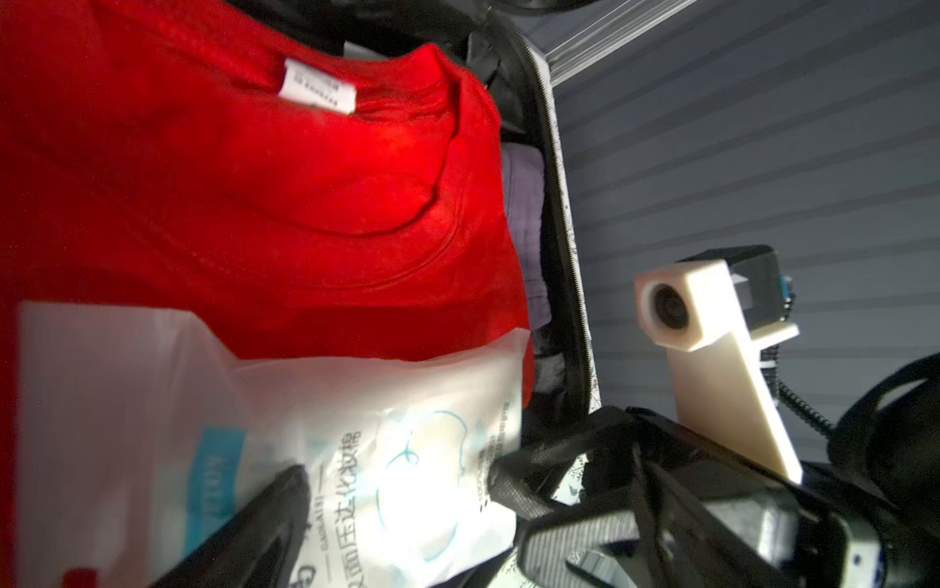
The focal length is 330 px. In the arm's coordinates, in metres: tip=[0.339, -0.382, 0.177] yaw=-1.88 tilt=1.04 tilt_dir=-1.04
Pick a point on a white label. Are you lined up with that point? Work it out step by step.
White label: pixel (311, 88)
Where the gripper would land, going straight down: (394, 465)
Gap right in the image ≈ -0.036 m
Gap up in the image ≈ 0.130 m
Image right, in the arm's axes = (cos(yaw), sin(yaw)) = (cos(-1.88), sin(-1.88)) = (-0.304, -0.953)
Image up, in the arm's axes = (-sin(yaw), cos(yaw)) = (0.953, -0.304)
Move = gap right * image right + gap up * image up = -0.036 * (-0.304, -0.953) + 0.130 * (0.953, -0.304) = (0.135, -0.005) m
Goal = tip + move = (0.339, -0.382) + (0.135, -0.005) = (0.474, -0.387) m
Distance to move = sqrt(0.135^2 + (-0.005)^2) = 0.135 m
Lined up (within 0.02 m)? 0.135 >= 0.02, so no
